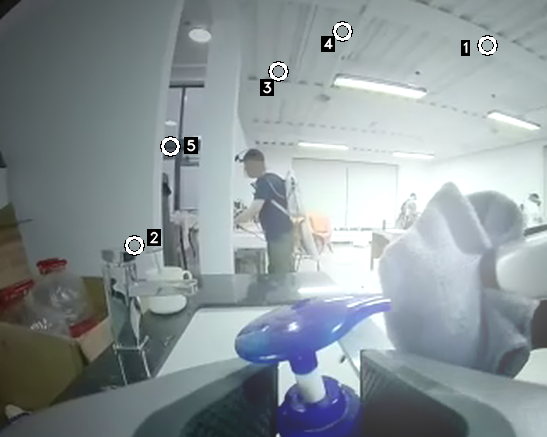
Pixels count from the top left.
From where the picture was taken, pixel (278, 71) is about 314 centimetres away.
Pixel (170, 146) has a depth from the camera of 645 centimetres.
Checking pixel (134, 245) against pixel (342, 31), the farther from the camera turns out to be pixel (342, 31).
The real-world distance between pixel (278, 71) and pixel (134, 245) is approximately 296 centimetres.
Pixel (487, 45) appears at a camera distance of 166 centimetres.
